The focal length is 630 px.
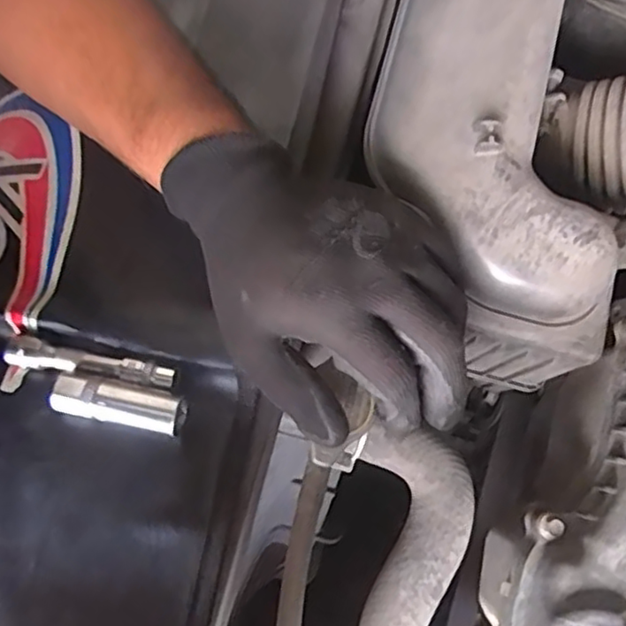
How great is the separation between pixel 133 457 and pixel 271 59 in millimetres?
250

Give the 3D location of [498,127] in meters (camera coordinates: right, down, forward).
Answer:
(0.094, -0.094, 0.321)

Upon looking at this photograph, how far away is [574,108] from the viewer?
14.81 inches

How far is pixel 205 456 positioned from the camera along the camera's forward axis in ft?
1.092

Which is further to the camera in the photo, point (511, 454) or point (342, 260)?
point (511, 454)

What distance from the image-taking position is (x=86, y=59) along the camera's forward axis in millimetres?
324

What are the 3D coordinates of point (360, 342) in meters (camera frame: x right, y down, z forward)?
(0.020, 0.013, 0.270)

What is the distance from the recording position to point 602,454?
0.392 meters

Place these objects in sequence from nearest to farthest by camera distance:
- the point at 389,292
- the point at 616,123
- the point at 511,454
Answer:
the point at 389,292 → the point at 616,123 → the point at 511,454

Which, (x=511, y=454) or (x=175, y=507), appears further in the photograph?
(x=511, y=454)

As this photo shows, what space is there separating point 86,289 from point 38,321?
30 mm

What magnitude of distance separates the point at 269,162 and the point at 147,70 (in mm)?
81

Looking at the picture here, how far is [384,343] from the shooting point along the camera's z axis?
0.270 meters

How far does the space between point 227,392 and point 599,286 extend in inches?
7.81

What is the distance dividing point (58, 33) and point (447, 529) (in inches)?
14.19

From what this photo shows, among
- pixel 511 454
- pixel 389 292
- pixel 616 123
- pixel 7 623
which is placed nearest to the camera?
pixel 389 292

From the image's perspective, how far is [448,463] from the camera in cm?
40.6

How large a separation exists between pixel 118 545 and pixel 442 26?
323 millimetres

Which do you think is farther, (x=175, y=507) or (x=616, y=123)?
(x=616, y=123)

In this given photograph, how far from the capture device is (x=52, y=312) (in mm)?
344

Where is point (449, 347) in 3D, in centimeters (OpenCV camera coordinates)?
(6.0, 1.5, 27.7)

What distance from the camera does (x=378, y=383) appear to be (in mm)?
271

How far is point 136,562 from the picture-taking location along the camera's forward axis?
1.032 feet
